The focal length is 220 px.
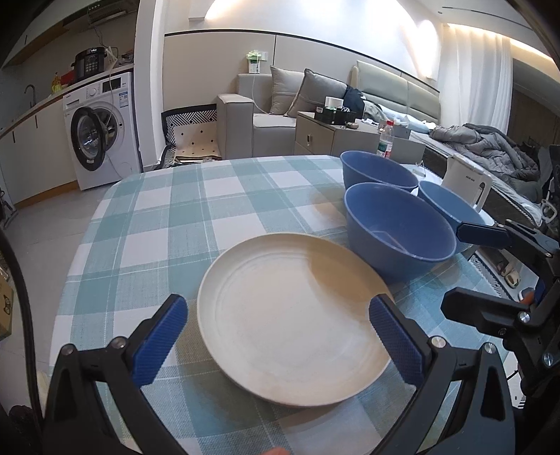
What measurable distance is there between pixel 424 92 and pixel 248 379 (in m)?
3.583

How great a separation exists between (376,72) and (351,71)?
1.032 feet

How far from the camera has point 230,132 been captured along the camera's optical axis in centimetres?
127.9

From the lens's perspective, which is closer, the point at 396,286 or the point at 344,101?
the point at 396,286

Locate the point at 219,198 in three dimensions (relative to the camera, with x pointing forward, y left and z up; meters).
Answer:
(0.398, 0.115, 0.056)

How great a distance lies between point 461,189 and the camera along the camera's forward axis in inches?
20.81

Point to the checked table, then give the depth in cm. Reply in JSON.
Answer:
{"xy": [167, 216], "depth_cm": 34.1}

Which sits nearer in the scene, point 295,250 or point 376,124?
point 295,250

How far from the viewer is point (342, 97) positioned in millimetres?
1543

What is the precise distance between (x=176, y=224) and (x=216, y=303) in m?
0.177

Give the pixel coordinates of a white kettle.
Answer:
(467, 188)

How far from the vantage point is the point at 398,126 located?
944 mm

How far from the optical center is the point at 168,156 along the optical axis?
66.55 inches

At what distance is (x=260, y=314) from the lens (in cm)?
21.4

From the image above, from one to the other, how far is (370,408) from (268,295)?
0.167 meters

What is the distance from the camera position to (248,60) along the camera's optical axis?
1.548 m

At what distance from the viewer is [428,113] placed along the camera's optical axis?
2375mm

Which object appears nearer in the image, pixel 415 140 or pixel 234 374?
pixel 234 374

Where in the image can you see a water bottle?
(385, 139)

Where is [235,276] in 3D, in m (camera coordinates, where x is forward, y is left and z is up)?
(0.239, 0.050, -0.056)
